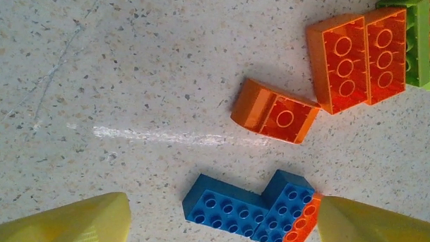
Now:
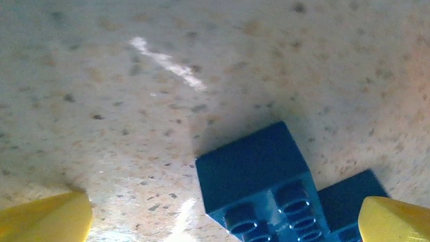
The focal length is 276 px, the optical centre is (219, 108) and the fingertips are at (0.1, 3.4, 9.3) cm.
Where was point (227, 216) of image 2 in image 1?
[193, 216]
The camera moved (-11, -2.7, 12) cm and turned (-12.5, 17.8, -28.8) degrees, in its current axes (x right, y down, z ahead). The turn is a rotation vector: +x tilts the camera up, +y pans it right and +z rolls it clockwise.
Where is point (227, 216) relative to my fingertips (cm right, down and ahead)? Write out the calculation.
In image 1: (193, 216)
Lens distortion: small
With the camera's turn undone = (193, 216) rotated by (12.5, -17.8, 28.8) degrees = (70, 112)
Shift in x = 70 - 227 = -157 px
Pixels from centre = 70 - 219 = -149 px
Depth = (focal length * move right - pixels from centre * move ahead) / shift = (276 * (-11) - (-149) * 12) / (-157) = (-3036 - (-1788)) / (-157) = -1248 / (-157) = 7.9 cm
Right of the camera = (x - centre x) * depth / focal length = (227 - 219) * 7.9 / 276 = 0.2 cm
Down from the camera = (y - centre y) * depth / focal length = (216 - 108) * 7.9 / 276 = 3.1 cm
From the fingertips = (right, down, depth) - fingertips = (0.2, 3.1, 7.9) - (0.1, 3.4, 9.3) = (0.1, -0.3, -1.4) cm
Between the fingers? yes
